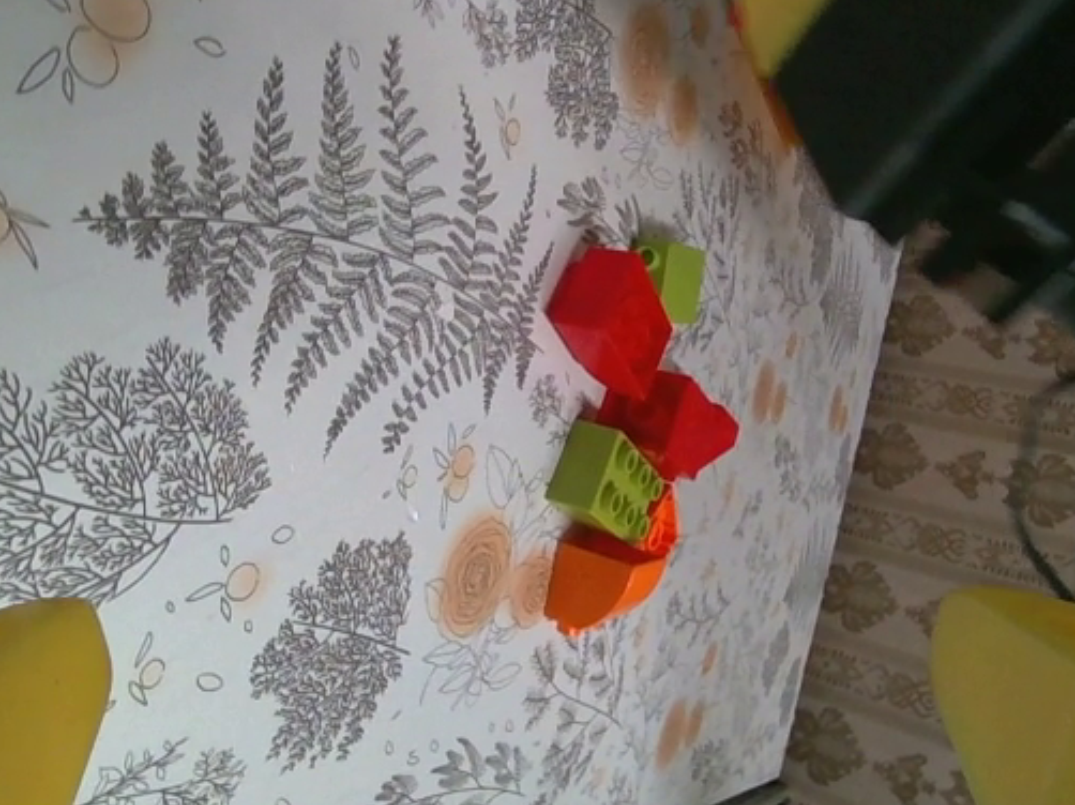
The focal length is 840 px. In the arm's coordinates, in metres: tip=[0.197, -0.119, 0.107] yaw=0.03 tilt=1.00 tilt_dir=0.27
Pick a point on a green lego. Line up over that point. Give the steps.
Green lego: pixel (607, 484)
Where the gripper would land: (55, 449)
Error right in the picture ≈ 0.175 m
Error up in the picture ≈ -0.073 m
Picture right, in the arm's axes = (cos(yaw), sin(yaw)) = (cos(0.03), sin(0.03)) = (1.000, 0.030)
Picture up, in the arm's axes = (-sin(yaw), cos(yaw)) = (-0.030, 1.000)
Move = error right * picture right + error up * picture up = 0.175 * (1.000, 0.030) + (-0.073) * (-0.030, 1.000) = (0.177, -0.068) m
New position = tip + move = (0.197, -0.119) + (0.177, -0.068) = (0.374, -0.187) m
Distance to move = sqrt(0.177^2 + (-0.068)^2) = 0.190 m
Lined up before moving (within 0.02 m)? 0.190 >= 0.02, so no
